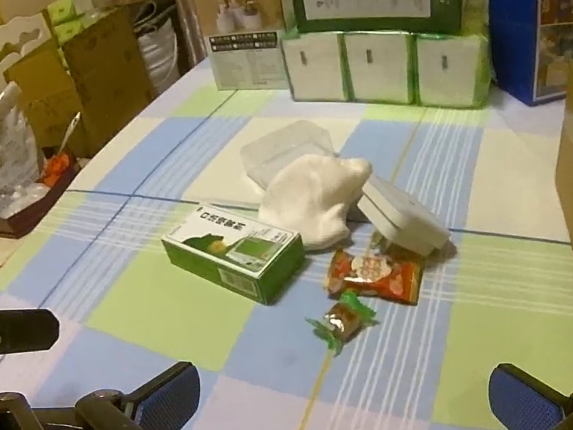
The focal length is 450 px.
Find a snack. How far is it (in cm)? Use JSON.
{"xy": [370, 275], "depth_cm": 33.4}
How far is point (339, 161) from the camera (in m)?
0.38
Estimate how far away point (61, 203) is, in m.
0.49
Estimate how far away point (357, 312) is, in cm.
31.5
